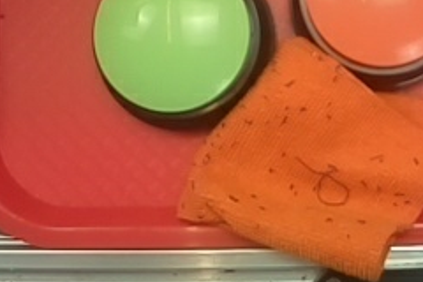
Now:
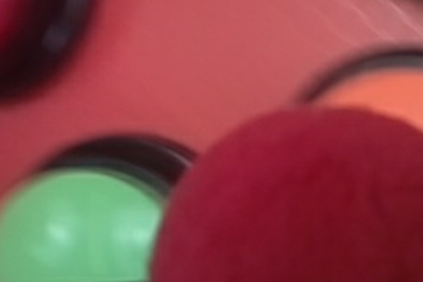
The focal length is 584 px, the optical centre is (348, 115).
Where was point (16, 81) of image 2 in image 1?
out of view
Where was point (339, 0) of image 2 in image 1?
out of view
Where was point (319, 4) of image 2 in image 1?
out of view
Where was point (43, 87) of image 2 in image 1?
out of view
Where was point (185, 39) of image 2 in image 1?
out of view
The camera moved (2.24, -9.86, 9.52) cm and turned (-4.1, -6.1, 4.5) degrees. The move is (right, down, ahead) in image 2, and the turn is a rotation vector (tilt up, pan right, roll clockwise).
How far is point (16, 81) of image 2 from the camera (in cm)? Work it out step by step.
In image 1: out of view, so can't triangulate
Depth by eye ≈ 18.4 cm
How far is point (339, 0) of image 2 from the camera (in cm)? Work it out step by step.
In image 1: out of view, so can't triangulate
Depth by eye ≈ 18.4 cm
